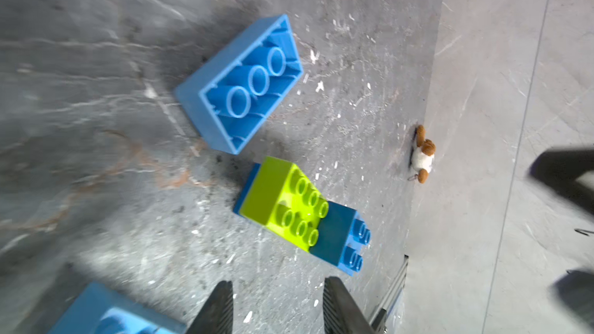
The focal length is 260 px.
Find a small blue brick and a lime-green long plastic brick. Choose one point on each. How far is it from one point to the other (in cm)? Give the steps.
Small blue brick: pixel (343, 229), depth ≈ 15.0 cm
Lime-green long plastic brick: pixel (283, 203), depth ≈ 12.6 cm
Difference across the image ≈ 3.9 cm
Depth difference = 15.0 − 12.6 = 2.4 cm
Straight-line distance = √(difference across the image² + depth difference²) = √(3.9² + 2.4²) = 4.6 cm
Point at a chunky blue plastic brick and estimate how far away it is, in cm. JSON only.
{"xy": [234, 92], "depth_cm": 11.2}
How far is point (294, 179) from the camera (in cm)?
12.8
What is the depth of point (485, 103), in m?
0.584
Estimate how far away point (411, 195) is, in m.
0.618
